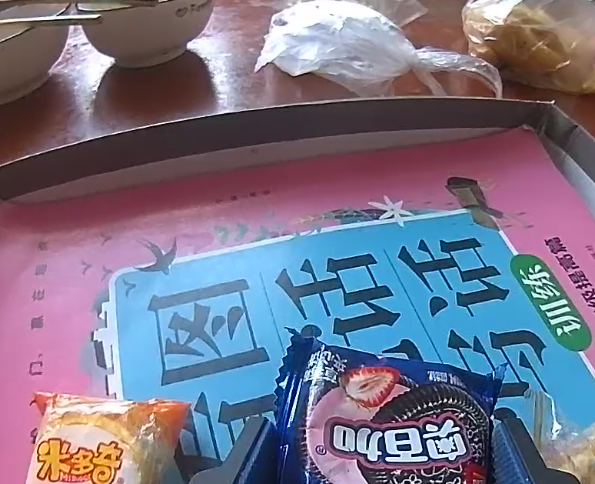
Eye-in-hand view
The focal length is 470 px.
Tell me how far into the scene the blue cookie packet @ column 400, row 472 sits, measured from the camera. (Unit: meters) Round it. Digits only. Answer: 0.10
How far is the blue cookie packet @ column 400, row 472 to the spot at pixel column 462, row 205? (Unit: meters) Round it. Digits only. Answer: 0.15
Need depth of the orange rice-cracker packet @ column 92, row 465 from the camera. (Unit: meters) Round it. Digits only. Answer: 0.11
Depth ordering question: the spot at pixel column 200, row 305 in front of the shallow grey tray @ column 261, row 126 relative to the camera? Answer: Yes
camera to the spot at pixel column 462, row 205 distance pls
(Unit: meters) Round it. Digits only. Answer: 0.21
Say how far the shallow grey tray @ column 261, row 126 is from the orange rice-cracker packet @ column 92, row 465. (Unit: meters) Round it. Digits only. Answer: 0.16
